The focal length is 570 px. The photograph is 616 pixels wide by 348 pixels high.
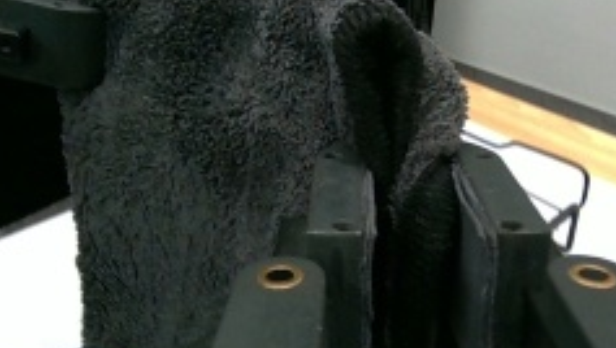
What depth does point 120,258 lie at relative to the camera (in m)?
0.181

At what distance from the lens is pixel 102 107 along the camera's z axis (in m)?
0.171

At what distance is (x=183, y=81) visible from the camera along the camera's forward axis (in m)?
0.157

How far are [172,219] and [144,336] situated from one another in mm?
42

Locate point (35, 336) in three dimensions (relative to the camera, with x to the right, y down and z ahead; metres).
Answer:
(-0.171, 0.102, 0.375)

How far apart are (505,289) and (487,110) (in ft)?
1.692

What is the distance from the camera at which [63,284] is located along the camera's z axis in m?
0.411

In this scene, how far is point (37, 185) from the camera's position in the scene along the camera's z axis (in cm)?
139.5

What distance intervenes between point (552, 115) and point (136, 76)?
47.2 cm

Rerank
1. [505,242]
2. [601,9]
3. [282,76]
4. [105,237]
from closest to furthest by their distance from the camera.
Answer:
[505,242]
[282,76]
[105,237]
[601,9]

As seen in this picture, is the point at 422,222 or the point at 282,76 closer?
the point at 422,222

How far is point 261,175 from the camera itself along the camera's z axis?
136mm

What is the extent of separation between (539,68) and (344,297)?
5.532ft

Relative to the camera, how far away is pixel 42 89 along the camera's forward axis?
1.294 meters

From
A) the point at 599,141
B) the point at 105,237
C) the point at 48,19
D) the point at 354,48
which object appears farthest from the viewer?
the point at 599,141

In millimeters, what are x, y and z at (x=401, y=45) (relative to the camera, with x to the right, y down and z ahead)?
(17, -23, 98)

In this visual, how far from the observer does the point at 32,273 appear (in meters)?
0.424

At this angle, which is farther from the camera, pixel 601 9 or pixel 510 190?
pixel 601 9

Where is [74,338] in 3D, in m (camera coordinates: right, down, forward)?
(-0.144, 0.102, 0.368)

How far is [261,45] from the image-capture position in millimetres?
131

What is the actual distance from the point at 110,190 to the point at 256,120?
65 millimetres

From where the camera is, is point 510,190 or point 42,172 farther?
point 42,172
